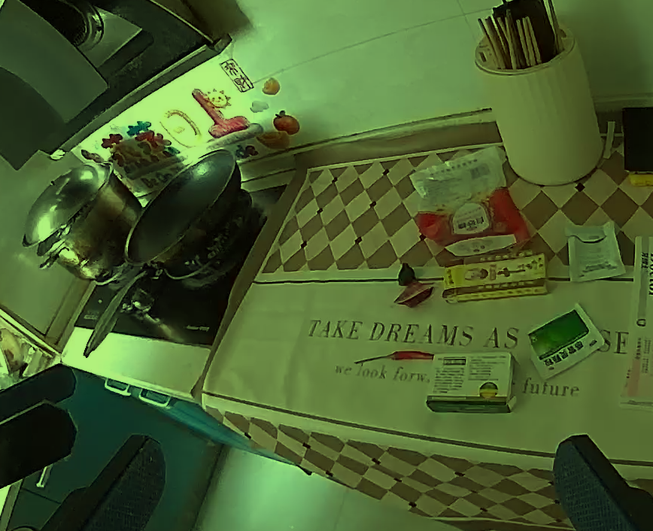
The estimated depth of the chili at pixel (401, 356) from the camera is 58.7 cm.
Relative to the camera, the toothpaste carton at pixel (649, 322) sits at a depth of 40.2 cm.
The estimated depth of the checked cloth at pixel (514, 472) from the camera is 46.3 cm.
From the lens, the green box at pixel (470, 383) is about 49.3 cm away.
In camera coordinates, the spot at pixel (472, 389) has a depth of 48.7 cm.
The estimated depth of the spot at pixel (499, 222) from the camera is 63.1 cm.
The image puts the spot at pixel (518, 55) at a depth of 49.6 cm.
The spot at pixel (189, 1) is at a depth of 74.6 cm.
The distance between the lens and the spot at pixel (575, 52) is 48.4 cm.
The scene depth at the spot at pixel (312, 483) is 138.8 cm.
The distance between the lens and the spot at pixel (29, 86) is 71.4 cm.
